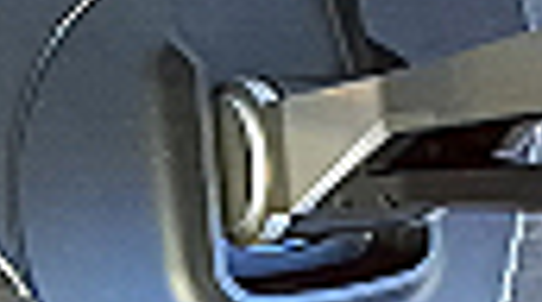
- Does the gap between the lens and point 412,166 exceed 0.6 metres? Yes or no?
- no
